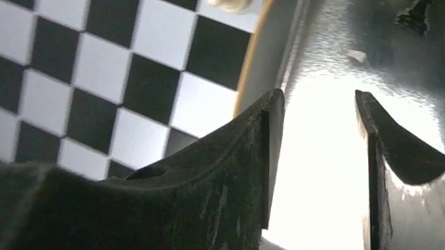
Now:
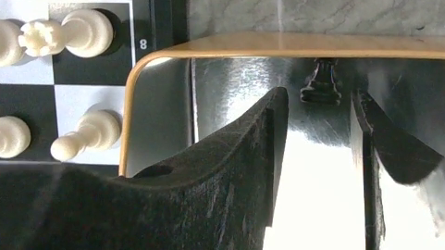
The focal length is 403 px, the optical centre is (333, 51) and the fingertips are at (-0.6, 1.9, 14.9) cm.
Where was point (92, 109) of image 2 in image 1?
out of view
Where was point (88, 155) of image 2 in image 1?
[222, 12]
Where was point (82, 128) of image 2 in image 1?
out of view
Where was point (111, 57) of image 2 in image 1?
out of view
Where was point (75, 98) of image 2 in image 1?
out of view
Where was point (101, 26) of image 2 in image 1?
out of view
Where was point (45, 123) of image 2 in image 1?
out of view
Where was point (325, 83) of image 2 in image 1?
[419, 13]
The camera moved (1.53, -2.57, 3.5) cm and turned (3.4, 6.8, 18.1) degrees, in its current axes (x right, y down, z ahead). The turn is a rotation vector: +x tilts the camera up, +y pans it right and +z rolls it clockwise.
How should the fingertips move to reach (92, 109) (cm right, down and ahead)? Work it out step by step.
Match in image 1: out of view, so can't triangulate
Depth ≈ 15.3 cm
Right of the camera = (x - centre x) × depth / focal length = (92 - 333) × 15.3 / 403 = -9.1 cm
Down from the camera = (y - centre y) × depth / focal length = (109 - 51) × 15.3 / 403 = 2.2 cm
Offset = (right, down, depth) - fingertips = (-9.1, 2.2, 15.3) - (-0.6, 1.9, 14.9) = (-8.5, 0.3, 0.4) cm
Between the fingers? no
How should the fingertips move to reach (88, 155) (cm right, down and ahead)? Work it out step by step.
Match in image 1: (222, 12)
Lens distortion: small
With the camera's turn undone = (222, 12) rotated by (-3.4, -6.8, -18.1) degrees = (166, 80)
Parallax in x = 166 - 88 = 78 px
Pixels from centre = 166 - 333 = -167 px
Depth = (focal length × move right - pixels from centre × move ahead) / parallax = (403 × 1.53 - (-167) × 3.5) / 78 = (616.59 - (-584.5)) / 78 = 1201.09 / 78 = 15.4 cm
Right of the camera = (x - centre x) × depth / focal length = (88 - 333) × 15.4 / 403 = -9.4 cm
Down from the camera = (y - centre y) × depth / focal length = (155 - 51) × 15.4 / 403 = 4.0 cm
Offset = (right, down, depth) - fingertips = (-9.4, 4.0, 15.4) - (-0.6, 1.9, 14.9) = (-8.8, 2.1, 0.5) cm
Between the fingers? no
